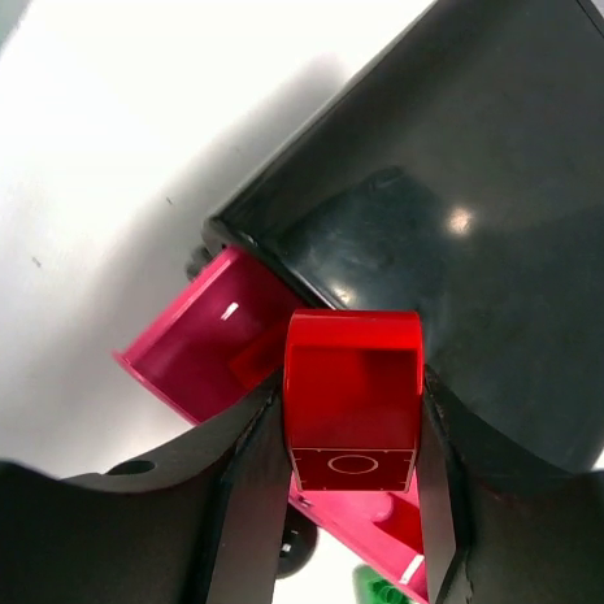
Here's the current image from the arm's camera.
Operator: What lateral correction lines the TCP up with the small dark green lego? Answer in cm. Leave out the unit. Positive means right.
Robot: +0.7
